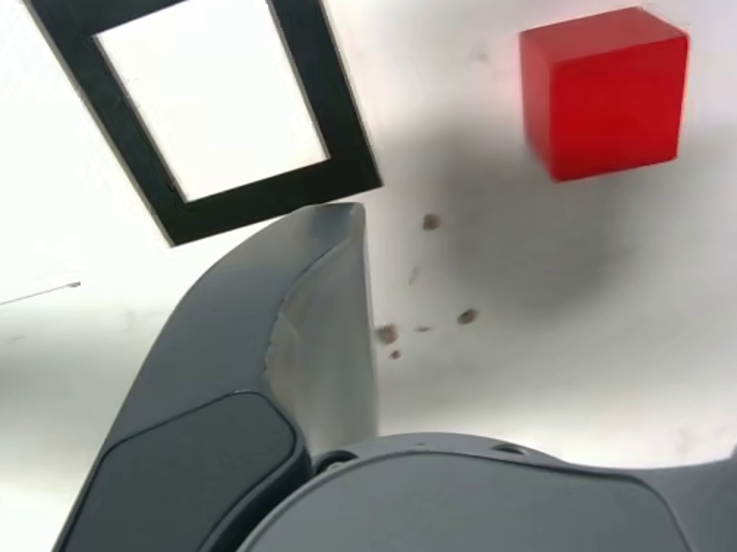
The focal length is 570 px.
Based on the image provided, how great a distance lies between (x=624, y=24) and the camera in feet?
0.588

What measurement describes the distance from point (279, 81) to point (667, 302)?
0.200 meters

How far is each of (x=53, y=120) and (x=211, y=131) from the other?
0.061 m

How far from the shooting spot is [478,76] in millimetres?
206

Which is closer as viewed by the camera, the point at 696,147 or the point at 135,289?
the point at 696,147

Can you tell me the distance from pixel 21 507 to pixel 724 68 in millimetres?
447

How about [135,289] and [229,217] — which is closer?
[229,217]

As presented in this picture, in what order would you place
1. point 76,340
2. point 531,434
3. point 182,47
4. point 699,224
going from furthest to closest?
point 531,434, point 76,340, point 699,224, point 182,47

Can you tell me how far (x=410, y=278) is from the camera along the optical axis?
0.259m

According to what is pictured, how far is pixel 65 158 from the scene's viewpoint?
223mm

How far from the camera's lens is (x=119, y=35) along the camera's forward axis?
0.196 metres

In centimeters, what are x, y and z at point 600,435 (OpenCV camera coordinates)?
(12.9, 8.9, 32.2)

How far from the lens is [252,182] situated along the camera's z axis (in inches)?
9.06

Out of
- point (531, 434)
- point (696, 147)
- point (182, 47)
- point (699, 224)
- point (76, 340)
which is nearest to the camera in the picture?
point (182, 47)

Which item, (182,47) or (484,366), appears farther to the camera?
(484,366)

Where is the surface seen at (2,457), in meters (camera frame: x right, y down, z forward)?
(-0.218, 0.108, 0.335)

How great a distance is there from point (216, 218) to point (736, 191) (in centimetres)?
21.5

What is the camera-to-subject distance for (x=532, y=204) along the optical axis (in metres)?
0.237

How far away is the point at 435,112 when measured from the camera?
0.214m

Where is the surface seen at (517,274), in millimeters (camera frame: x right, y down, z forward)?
(67, -1, 257)

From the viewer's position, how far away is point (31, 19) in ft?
0.631

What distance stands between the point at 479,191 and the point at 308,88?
0.080 meters

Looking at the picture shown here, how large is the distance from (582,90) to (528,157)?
56mm
